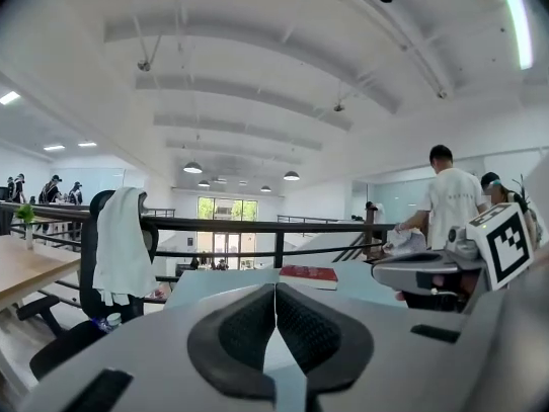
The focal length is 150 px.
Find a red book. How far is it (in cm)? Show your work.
Pixel: (307, 276)
Edge pixels: (279, 275), (337, 279)
Size in the image = sqrt((337 - 279)^2 + (279 - 275)^2) = 58 px
Actual size: about 27.0 cm
Distance from the camera = focal length * actual size / size in the image = 150 * 27.0 / 58 = 69.8 cm
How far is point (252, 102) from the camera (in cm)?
334.3
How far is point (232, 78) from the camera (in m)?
2.55
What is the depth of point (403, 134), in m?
2.74
